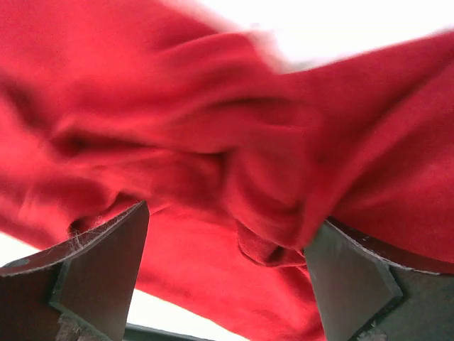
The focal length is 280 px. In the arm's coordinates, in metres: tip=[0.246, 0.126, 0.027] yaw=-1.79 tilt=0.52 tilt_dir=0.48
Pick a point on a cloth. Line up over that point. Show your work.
Cloth: at (131, 102)
Where the gripper would land: (224, 205)
Gap right in the image ≈ -0.054 m
Gap up in the image ≈ 0.052 m
Image right, in the arm's axes = (cos(yaw), sin(yaw)) = (cos(-1.79), sin(-1.79)) = (-0.217, -0.976)
Image up, in the arm's axes = (-sin(yaw), cos(yaw)) = (0.976, -0.217)
Move = gap right × image right + gap up × image up = -0.054 × (-0.217, -0.976) + 0.052 × (0.976, -0.217) = (0.062, 0.041) m
Goal = tip + move = (0.246, 0.126) + (0.062, 0.041) = (0.308, 0.167) m
Distance to move = √(0.062² + 0.041²) = 0.074 m
Lined up before the move (within 0.02 m)? 0.074 ≥ 0.02, so no
